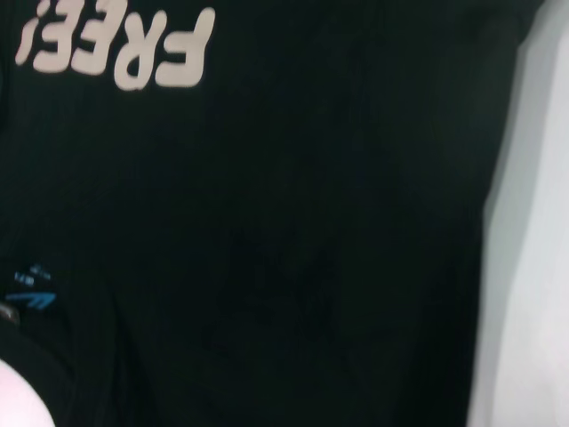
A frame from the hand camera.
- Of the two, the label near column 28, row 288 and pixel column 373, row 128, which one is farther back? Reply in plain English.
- I'd go with the label near column 28, row 288.
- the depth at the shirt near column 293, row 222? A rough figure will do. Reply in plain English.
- I'd estimate 26cm.
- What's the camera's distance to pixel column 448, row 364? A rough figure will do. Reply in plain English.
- Somewhere near 22cm.
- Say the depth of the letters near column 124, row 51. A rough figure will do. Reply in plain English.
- Depth: 35cm.
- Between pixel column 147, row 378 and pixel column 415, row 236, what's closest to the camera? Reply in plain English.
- Pixel column 415, row 236.
